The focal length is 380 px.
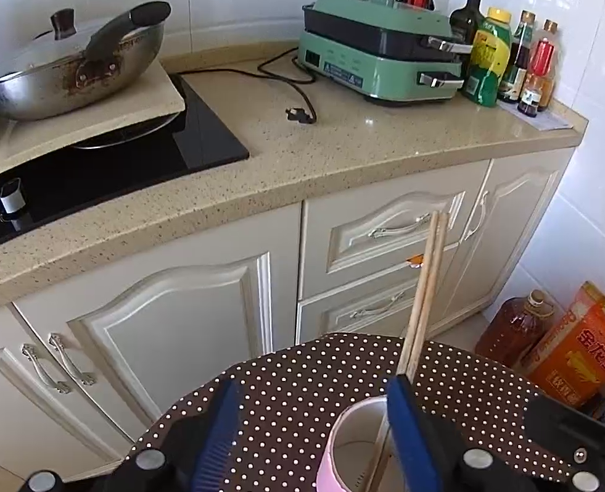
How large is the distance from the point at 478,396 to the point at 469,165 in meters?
0.42

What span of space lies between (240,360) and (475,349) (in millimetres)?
876

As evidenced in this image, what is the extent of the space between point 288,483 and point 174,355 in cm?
35.6

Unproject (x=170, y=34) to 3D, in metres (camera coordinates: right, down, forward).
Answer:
(-0.305, -0.502, 0.749)

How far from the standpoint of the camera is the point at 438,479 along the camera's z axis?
0.215 ft

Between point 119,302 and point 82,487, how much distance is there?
43.3 cm

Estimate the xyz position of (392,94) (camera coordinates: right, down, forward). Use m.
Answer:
(0.158, -0.275, 0.630)

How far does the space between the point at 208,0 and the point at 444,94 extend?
56.8cm

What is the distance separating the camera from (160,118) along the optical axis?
553mm

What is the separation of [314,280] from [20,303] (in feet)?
1.48

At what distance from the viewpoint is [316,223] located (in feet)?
1.77

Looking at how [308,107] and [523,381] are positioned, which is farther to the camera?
[308,107]

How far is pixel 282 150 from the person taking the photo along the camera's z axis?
514 mm

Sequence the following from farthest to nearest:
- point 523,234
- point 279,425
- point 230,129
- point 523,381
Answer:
1. point 523,234
2. point 230,129
3. point 523,381
4. point 279,425

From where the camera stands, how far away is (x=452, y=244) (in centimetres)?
78.6

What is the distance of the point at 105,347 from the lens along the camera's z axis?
486 millimetres

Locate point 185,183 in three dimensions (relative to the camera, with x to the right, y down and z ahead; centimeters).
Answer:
(-14.3, -7.9, 44.9)

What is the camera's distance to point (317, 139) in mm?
545

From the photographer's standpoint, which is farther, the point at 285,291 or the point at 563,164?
the point at 563,164

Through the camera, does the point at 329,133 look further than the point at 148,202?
Yes

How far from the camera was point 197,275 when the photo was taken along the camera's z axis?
49.4cm

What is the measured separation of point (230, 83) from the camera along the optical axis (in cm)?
72.4

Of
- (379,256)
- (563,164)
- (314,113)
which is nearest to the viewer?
(314,113)
